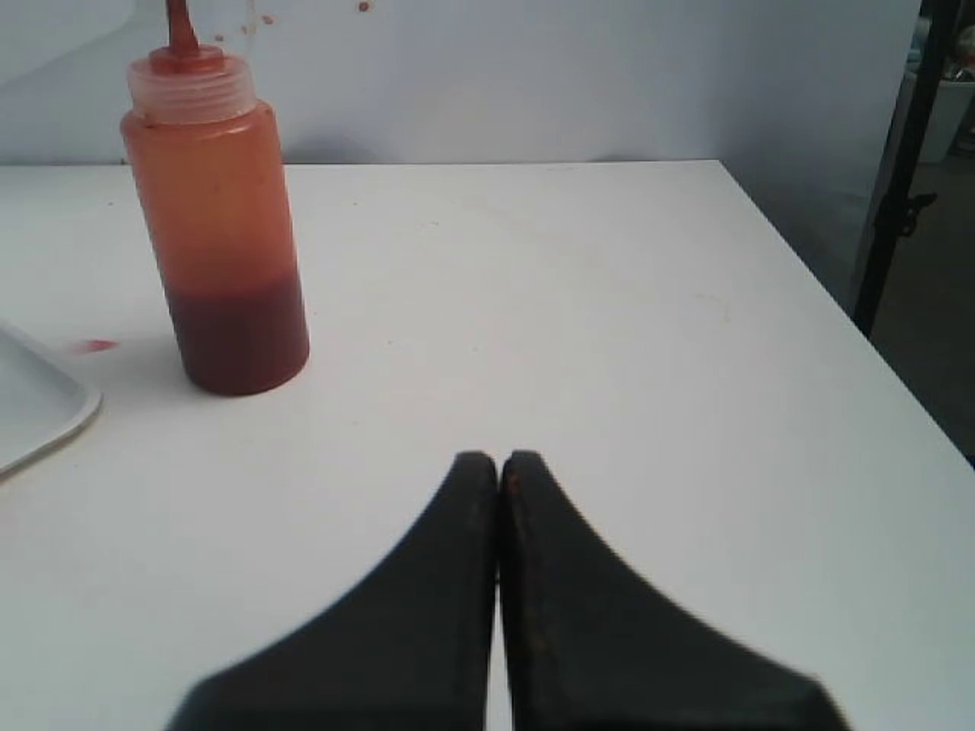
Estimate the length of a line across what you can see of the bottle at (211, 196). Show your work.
True size ≈ 6.9 cm
Edge pixels: (143, 215), (284, 177)
Size in the image = √((284 − 143)² + (215 − 177)²) = 146 px
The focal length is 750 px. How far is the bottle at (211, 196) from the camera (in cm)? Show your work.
Depth = focal length × true size / size in the image = 750 × 6.9 / 146 = 35.4 cm
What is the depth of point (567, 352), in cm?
45.1
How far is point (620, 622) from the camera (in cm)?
6.9
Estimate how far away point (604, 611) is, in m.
0.07
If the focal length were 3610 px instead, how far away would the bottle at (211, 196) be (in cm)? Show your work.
Depth = focal length × true size / size in the image = 3610 × 6.9 / 146 = 170.6 cm
